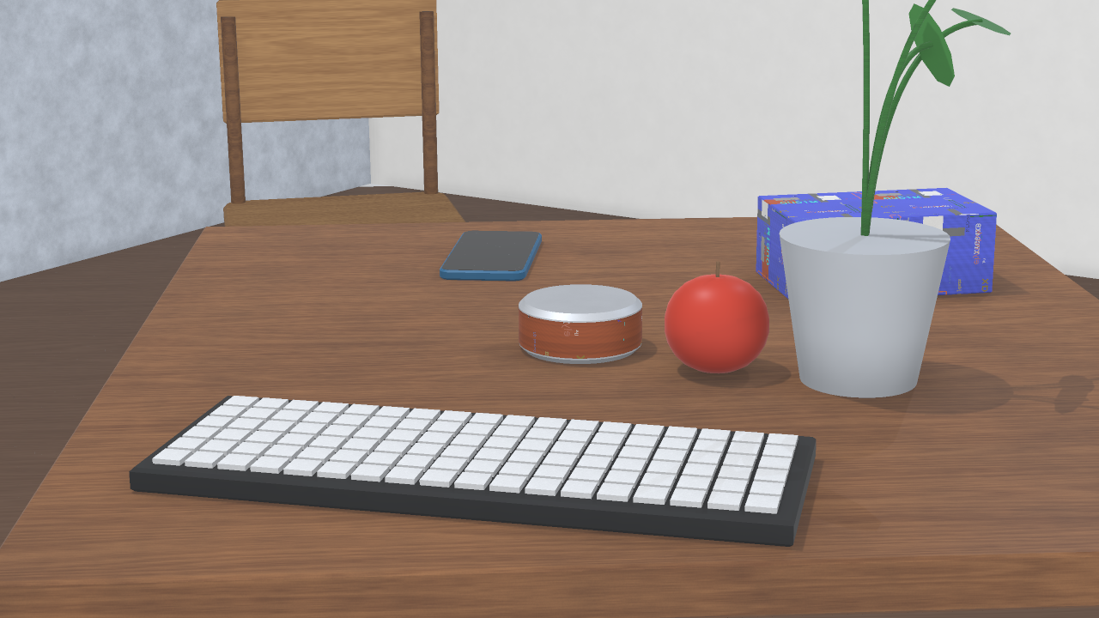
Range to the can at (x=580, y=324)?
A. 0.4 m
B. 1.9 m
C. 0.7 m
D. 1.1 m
D
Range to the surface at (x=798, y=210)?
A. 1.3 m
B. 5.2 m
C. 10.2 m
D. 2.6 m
A
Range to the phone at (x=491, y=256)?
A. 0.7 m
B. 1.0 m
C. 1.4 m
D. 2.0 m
C
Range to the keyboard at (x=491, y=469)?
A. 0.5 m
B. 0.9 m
B
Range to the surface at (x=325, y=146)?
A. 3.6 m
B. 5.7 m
B
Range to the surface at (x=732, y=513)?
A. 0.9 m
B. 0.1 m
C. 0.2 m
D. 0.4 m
A
